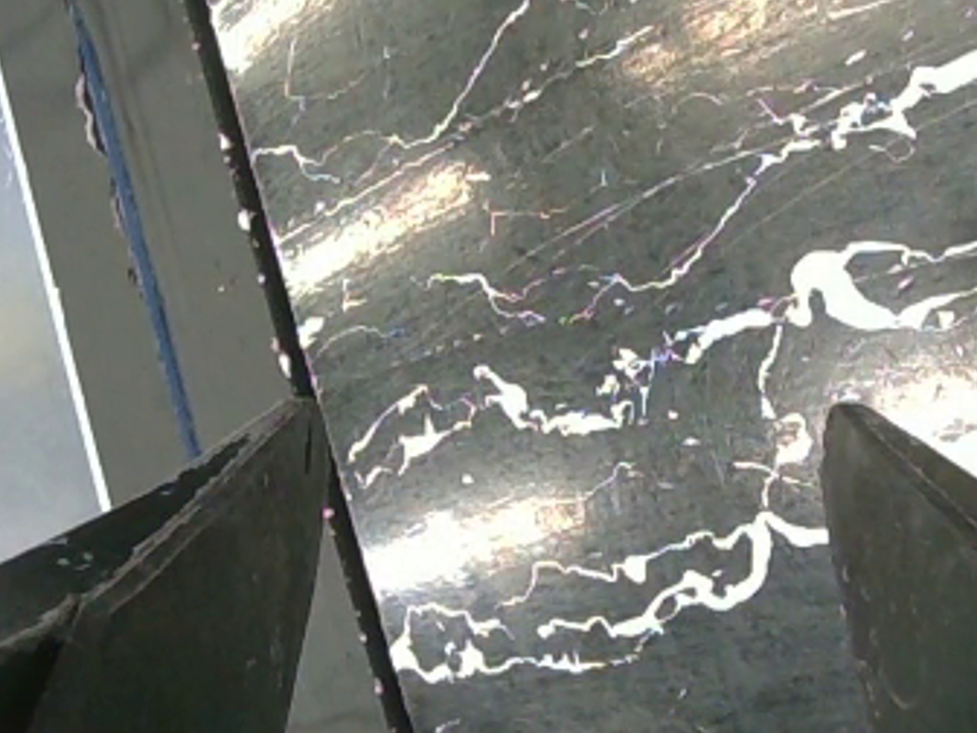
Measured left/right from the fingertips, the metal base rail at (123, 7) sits 16.3 cm left.
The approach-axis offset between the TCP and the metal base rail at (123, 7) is 25.8 cm.
